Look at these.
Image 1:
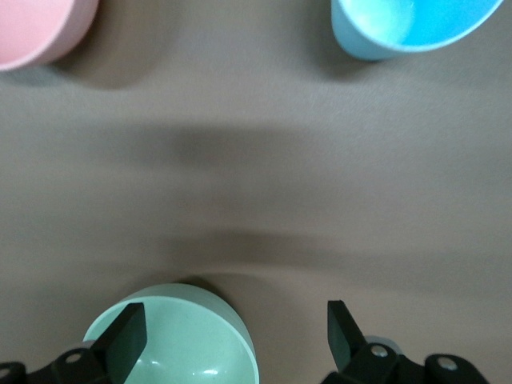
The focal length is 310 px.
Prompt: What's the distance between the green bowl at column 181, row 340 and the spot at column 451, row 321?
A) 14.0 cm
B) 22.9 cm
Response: B) 22.9 cm

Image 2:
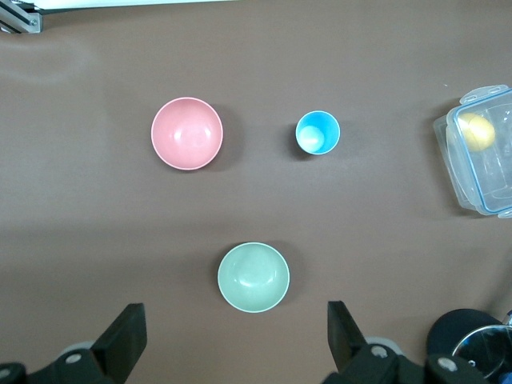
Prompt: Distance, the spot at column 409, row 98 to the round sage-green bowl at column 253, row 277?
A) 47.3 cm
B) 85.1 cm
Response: A) 47.3 cm

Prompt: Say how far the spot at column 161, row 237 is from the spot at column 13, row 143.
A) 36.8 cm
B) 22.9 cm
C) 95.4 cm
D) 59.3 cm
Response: A) 36.8 cm

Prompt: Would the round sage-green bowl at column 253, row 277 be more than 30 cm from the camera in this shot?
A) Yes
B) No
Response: A) Yes

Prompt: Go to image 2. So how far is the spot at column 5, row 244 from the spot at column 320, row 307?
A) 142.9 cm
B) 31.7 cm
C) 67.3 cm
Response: C) 67.3 cm

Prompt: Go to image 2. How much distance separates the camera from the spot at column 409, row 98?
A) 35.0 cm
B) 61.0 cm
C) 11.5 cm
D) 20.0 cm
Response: B) 61.0 cm

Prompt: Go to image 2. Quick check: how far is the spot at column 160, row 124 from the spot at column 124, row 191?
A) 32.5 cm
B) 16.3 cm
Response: B) 16.3 cm

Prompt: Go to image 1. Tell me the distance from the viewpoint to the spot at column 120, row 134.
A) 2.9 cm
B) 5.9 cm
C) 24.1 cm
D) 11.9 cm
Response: C) 24.1 cm

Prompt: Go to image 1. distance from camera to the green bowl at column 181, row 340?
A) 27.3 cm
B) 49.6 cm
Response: A) 27.3 cm

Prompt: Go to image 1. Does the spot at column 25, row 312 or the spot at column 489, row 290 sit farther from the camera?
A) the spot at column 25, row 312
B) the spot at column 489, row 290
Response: A) the spot at column 25, row 312

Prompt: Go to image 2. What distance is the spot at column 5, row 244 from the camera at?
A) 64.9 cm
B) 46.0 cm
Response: A) 64.9 cm

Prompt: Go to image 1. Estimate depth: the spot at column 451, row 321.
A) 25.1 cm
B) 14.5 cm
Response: A) 25.1 cm

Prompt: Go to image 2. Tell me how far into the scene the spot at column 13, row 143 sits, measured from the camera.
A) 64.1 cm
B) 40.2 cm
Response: A) 64.1 cm

